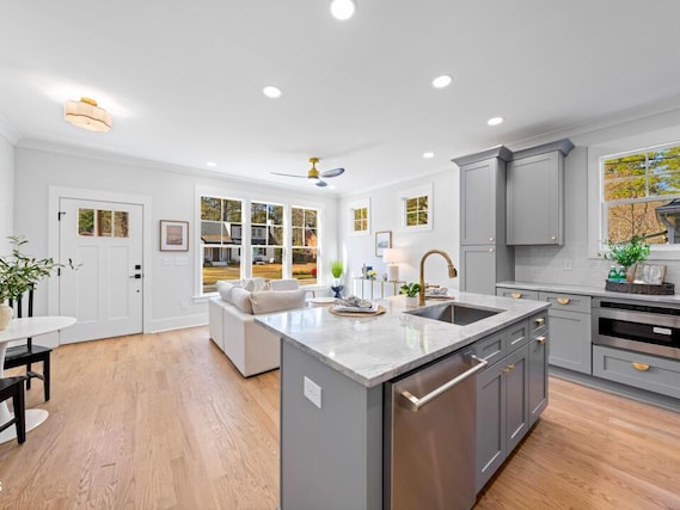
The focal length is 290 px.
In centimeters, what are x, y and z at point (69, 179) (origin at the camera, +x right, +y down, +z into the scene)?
(-381, -106, 410)

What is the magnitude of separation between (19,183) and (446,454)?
5.57 meters

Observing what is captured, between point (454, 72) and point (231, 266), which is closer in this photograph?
point (454, 72)

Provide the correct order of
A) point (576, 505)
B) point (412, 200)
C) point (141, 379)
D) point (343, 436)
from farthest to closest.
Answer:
1. point (412, 200)
2. point (141, 379)
3. point (576, 505)
4. point (343, 436)

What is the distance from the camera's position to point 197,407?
2.42 m

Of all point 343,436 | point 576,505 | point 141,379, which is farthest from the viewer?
point 141,379

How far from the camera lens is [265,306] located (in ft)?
9.96

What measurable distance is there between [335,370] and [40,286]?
16.1 ft

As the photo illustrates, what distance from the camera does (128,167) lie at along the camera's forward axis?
177 inches

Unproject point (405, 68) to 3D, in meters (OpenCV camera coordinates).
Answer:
(0.52, -1.47, 2.27)

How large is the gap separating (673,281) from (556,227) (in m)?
1.07

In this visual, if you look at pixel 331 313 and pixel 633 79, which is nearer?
pixel 331 313

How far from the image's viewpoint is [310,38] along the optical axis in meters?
1.97

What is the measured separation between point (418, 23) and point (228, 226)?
4.68 metres

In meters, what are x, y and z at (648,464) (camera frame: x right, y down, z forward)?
(1.92, 1.30, 1.77)

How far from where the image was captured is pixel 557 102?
9.01 ft

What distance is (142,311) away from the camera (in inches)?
181

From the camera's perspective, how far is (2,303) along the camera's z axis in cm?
215

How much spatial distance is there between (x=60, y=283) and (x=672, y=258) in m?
7.17

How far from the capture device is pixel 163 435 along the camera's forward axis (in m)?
2.07

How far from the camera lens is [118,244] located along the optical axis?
174 inches

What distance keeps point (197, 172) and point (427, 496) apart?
5.43 meters

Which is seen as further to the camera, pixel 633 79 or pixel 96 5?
pixel 633 79
